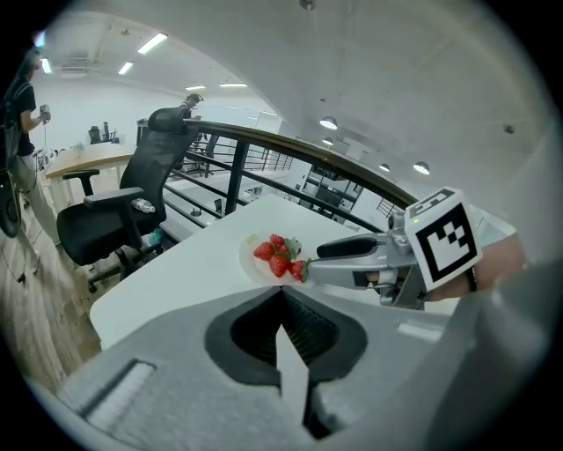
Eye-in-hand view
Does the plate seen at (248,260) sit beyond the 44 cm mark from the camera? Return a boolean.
False
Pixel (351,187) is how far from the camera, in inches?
275.1 in.
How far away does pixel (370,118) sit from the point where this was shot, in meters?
3.227 m.
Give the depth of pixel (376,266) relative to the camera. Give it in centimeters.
12.1 cm.
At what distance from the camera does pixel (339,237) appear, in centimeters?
43.2 cm.
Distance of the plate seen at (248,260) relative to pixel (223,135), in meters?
0.751 m.
